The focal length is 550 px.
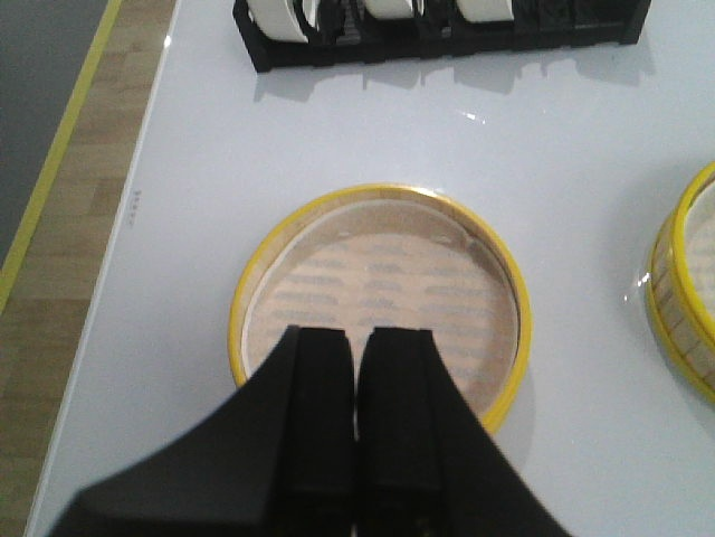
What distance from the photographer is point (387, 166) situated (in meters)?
0.536

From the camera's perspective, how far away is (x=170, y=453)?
0.071m

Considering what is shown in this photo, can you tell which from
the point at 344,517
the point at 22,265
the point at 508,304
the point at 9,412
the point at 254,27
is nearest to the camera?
the point at 344,517

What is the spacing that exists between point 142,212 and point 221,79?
7.11 inches

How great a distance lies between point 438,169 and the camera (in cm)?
52.4

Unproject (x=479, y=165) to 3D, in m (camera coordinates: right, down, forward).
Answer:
(0.115, -0.074, 0.518)

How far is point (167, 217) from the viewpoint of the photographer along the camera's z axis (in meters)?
0.546

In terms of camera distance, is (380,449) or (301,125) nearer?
(380,449)

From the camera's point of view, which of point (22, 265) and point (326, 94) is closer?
point (326, 94)

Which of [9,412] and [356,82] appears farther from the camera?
[9,412]

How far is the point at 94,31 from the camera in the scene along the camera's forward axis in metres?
1.996

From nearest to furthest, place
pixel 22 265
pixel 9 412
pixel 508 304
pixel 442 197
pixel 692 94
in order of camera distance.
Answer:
1. pixel 508 304
2. pixel 442 197
3. pixel 692 94
4. pixel 9 412
5. pixel 22 265

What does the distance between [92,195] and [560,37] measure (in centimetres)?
150.9

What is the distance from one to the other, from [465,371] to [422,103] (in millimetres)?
285

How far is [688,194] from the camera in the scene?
0.393 metres

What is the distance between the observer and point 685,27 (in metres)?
0.551

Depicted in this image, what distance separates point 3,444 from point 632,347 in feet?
4.831

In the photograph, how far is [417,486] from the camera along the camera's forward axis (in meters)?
0.071

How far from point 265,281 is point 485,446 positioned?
39.4 centimetres

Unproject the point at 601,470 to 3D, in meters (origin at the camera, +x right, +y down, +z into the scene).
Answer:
(0.168, 0.156, 0.380)

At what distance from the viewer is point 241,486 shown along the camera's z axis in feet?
0.217

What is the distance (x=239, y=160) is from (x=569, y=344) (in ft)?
1.175

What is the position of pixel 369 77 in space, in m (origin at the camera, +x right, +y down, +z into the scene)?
(0.012, -0.179, 0.591)
